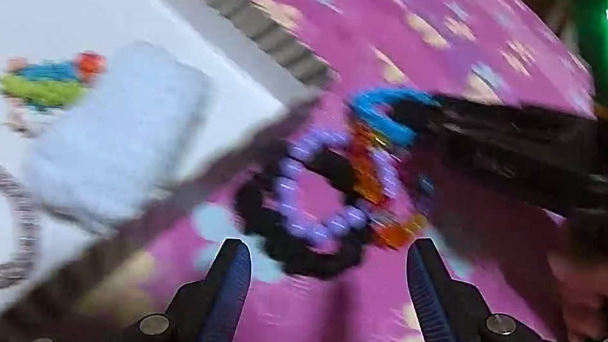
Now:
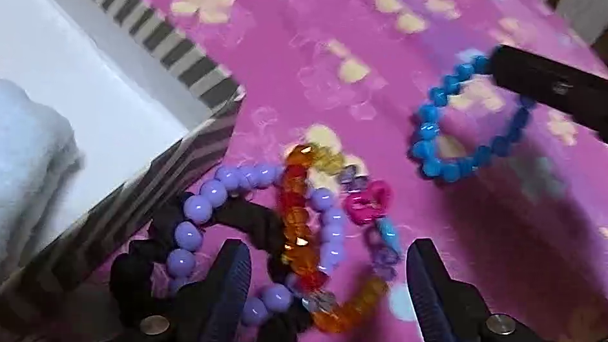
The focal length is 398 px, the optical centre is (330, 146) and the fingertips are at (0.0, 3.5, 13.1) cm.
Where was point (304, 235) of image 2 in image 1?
[373, 177]
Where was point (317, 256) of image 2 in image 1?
[382, 191]
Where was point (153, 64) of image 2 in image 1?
[256, 51]
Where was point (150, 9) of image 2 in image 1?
[261, 12]
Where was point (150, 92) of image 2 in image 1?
[250, 73]
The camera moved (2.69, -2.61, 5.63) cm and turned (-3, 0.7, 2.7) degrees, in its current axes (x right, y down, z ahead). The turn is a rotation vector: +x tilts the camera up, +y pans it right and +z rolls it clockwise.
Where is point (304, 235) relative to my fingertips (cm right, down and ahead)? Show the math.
In image 1: (373, 177)
Lens distortion: small
Corrected for the turn = (373, 177) rotated by (3, -0.7, -2.7) degrees = (369, 154)
Disparity in y = 154 - 235 = -81 px
Pixels from centre = 154 - 146 = 8 px
Depth = (focal length * move down - pixels from centre * move ahead) / disparity = (398 * (-2.61) - 8 * 5.63) / (-81) = (-1038.78 - 45.04) / (-81) = -1083.82 / (-81) = 13.4 cm
Right of the camera = (x - centre x) * depth / focal length = (304 - 330) * 13.4 / 398 = -0.9 cm
Down from the camera = (y - centre y) * depth / focal length = (235 - 146) * 13.4 / 398 = 3.0 cm
Offset = (right, down, depth) - fingertips = (-0.9, 3.0, 13.4) - (0.0, 3.5, 13.1) = (-0.9, -0.5, 0.3) cm
Between the fingers? yes
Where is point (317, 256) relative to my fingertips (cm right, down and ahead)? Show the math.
In image 1: (382, 191)
Lens distortion: small
Corrected for the turn = (382, 191) rotated by (3, -0.7, -2.7) degrees = (378, 168)
Disparity in y = 168 - 256 = -88 px
Pixels from centre = 168 - 146 = 22 px
Depth = (focal length * move down - pixels from centre * move ahead) / disparity = (398 * (-2.61) - 22 * 5.63) / (-88) = (-1038.78 - 123.86) / (-88) = -1162.64 / (-88) = 13.2 cm
Right of the camera = (x - centre x) * depth / focal length = (317 - 330) * 13.2 / 398 = -0.4 cm
Down from the camera = (y - centre y) * depth / focal length = (256 - 146) * 13.2 / 398 = 3.6 cm
Offset = (right, down, depth) - fingertips = (-0.4, 3.6, 13.2) - (0.0, 3.5, 13.1) = (-0.4, 0.1, 0.1) cm
Between the fingers? yes
